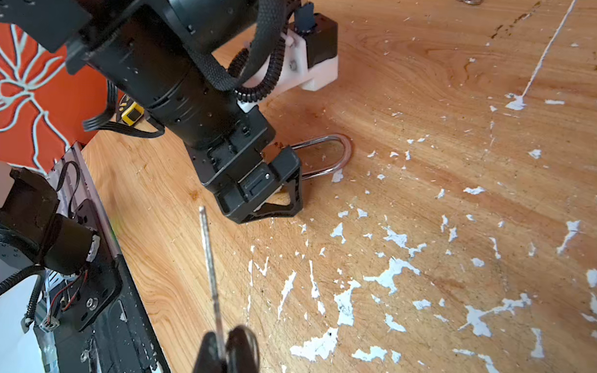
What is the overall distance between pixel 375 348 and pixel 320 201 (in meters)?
0.117

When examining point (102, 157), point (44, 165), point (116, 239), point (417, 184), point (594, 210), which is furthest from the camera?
point (44, 165)

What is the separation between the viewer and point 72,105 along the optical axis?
573 millimetres

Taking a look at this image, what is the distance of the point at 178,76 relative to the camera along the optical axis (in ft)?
0.618

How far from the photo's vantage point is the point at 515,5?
1.103 feet

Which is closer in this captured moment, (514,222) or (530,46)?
(514,222)

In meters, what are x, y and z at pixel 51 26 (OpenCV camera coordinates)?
(-0.119, -0.073, 0.133)

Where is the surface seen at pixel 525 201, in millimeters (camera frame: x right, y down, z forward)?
(145, 7, 258)

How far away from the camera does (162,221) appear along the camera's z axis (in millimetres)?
387

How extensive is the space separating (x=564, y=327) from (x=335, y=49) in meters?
0.207

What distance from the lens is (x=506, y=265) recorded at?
0.802 feet

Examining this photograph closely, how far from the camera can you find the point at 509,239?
25.1 cm

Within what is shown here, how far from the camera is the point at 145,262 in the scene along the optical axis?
0.364 meters

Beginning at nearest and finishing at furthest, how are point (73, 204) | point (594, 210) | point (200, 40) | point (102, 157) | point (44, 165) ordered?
point (200, 40) < point (594, 210) < point (73, 204) < point (102, 157) < point (44, 165)

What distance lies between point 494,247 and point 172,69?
0.769ft

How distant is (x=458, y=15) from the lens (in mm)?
356

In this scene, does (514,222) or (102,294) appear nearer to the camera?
(514,222)

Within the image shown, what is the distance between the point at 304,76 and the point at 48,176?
0.615m

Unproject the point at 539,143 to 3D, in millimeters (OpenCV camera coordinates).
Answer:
(164, -30, 273)

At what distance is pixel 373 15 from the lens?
16.05 inches

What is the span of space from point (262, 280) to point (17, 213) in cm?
27.1

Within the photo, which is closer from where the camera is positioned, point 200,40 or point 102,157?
point 200,40

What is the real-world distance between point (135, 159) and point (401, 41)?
0.393 metres
